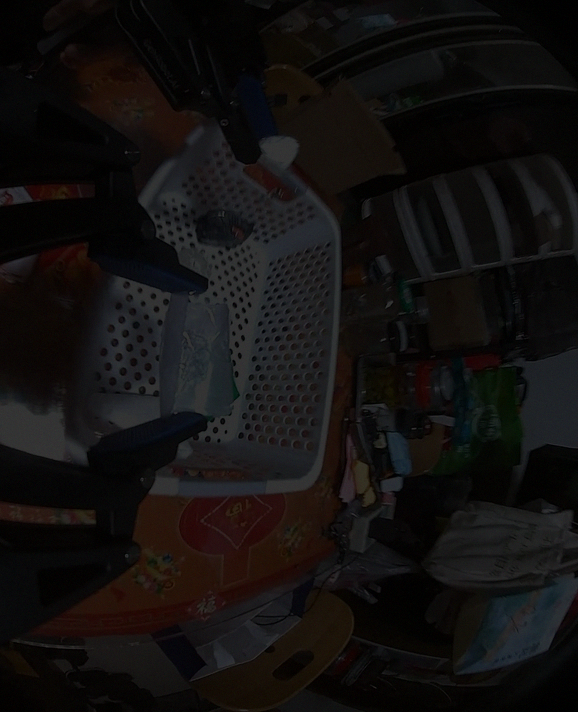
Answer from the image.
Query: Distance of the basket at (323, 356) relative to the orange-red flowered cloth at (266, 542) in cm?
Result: About 28.7 cm
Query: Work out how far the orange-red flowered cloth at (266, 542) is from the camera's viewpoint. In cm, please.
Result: About 33.1 cm
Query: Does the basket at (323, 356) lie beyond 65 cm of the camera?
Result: Nope
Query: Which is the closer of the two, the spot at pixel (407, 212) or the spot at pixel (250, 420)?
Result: The spot at pixel (250, 420)
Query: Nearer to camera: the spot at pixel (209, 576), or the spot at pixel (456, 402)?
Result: The spot at pixel (209, 576)
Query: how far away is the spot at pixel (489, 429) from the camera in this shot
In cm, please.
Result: About 67.9 cm
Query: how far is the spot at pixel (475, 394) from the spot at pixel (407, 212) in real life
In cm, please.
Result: About 64.9 cm
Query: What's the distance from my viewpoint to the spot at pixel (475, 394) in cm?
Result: About 73.5 cm
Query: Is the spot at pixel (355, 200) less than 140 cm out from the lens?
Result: Yep
